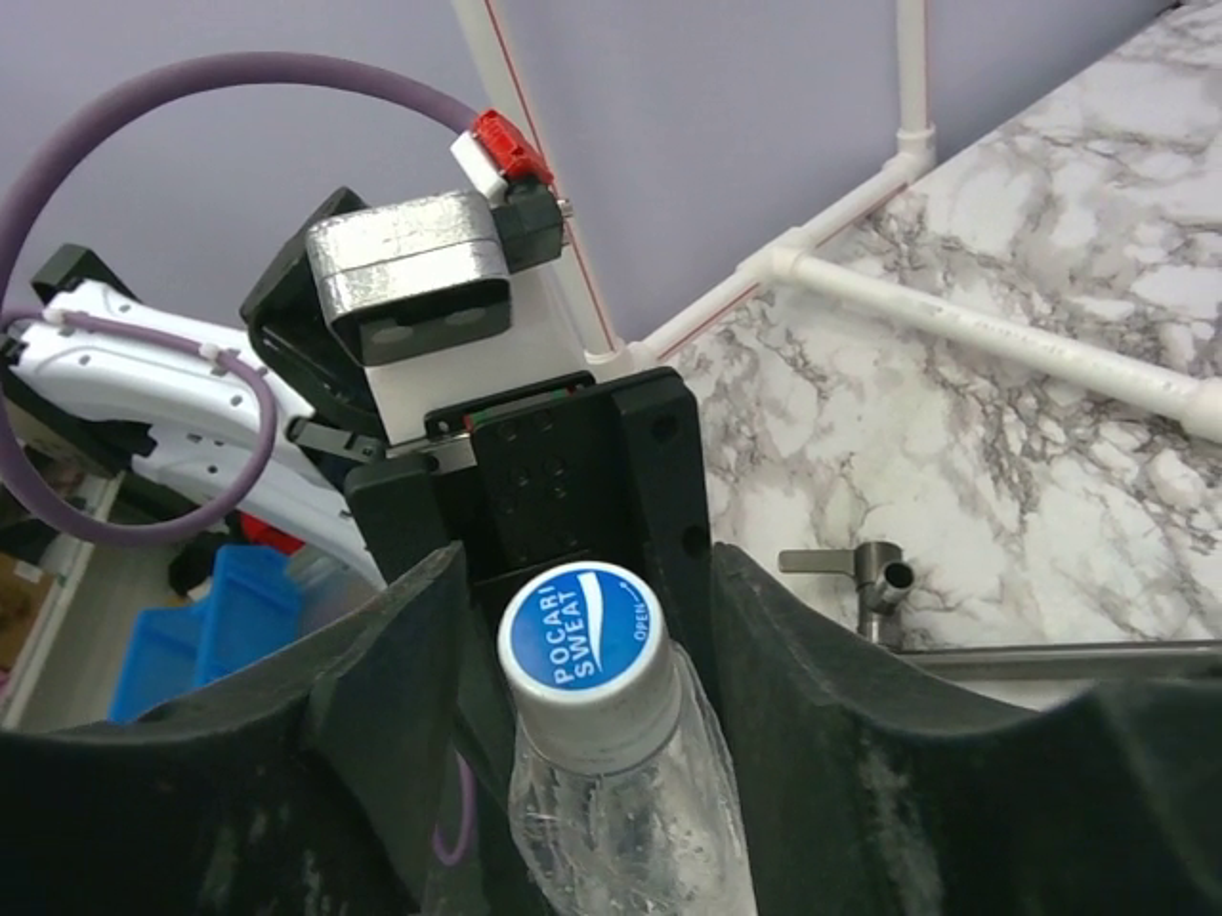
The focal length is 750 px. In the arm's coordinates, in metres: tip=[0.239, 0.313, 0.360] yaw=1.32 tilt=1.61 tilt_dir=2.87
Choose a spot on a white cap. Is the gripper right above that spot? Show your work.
White cap: at (583, 644)
Where the gripper would land: (982, 906)
Gap right in the image ~ 0.005 m, after correcting for the viewing angle (in raw pixels, the point is left of the landing spot)
Gap up in the image ~ -0.023 m, after correcting for the viewing angle (in raw pixels, the point is above the landing spot)
Image right, in the arm's axes = (cos(yaw), sin(yaw)) = (cos(1.32), sin(1.32)) = (0.248, 0.969)
Image up, in the arm's axes = (-sin(yaw), cos(yaw)) = (-0.969, 0.248)
Move = gap right * image right + gap up * image up = 0.005 * (0.248, 0.969) + (-0.023) * (-0.969, 0.248) = (0.024, -0.001) m
New position = tip + move = (0.239, 0.313) + (0.024, -0.001) = (0.263, 0.312) m
Length of the move = sqrt(0.024**2 + (-0.001)**2) = 0.024 m
Lined up (within 0.02 m)? 0.024 >= 0.02, so no
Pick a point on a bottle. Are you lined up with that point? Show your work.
Bottle: at (625, 819)
Where the gripper would land: (982, 906)
Gap right in the image ~ -0.009 m
Gap up in the image ~ -0.041 m, after correcting for the viewing angle (in raw pixels, the point is above the landing spot)
Image right, in the arm's axes = (cos(yaw), sin(yaw)) = (cos(1.32), sin(1.32)) = (0.248, 0.969)
Image up, in the arm's axes = (-sin(yaw), cos(yaw)) = (-0.969, 0.248)
Move = gap right * image right + gap up * image up = -0.009 * (0.248, 0.969) + (-0.041) * (-0.969, 0.248) = (0.037, -0.019) m
New position = tip + move = (0.239, 0.313) + (0.037, -0.019) = (0.276, 0.294) m
Length of the move = sqrt(0.037**2 + (-0.019)**2) = 0.042 m
Lined up (within 0.02 m)? 0.042 >= 0.02, so no
